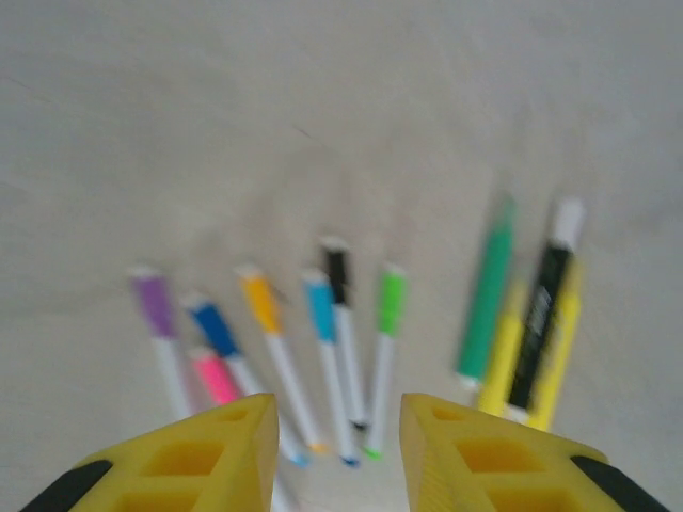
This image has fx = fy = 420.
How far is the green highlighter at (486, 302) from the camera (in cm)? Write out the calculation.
Real size ≈ 12.5 cm
Endpoints: (466, 388), (512, 199)
Size in pixels = sqrt((512 - 466)^2 + (388 - 199)^2) = 195 px
Depth = focal length * real size / size in pixels = 420 * 12.5 / 195 = 26.9 cm
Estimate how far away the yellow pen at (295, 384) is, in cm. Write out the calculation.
Real size ≈ 11.5 cm
Endpoints: (246, 265), (323, 451)
Size in pixels = sqrt((323 - 246)^2 + (451 - 265)^2) = 201 px
Depth = focal length * real size / size in pixels = 420 * 11.5 / 201 = 24.0 cm
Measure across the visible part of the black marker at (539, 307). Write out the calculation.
Real size ≈ 1.5 cm
Endpoints: (530, 304), (554, 312)
Size in pixels = sqrt((554 - 530)^2 + (312 - 304)^2) = 25 px
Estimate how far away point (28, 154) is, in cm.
23.5
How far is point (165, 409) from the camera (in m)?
0.234
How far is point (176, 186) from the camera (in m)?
0.245
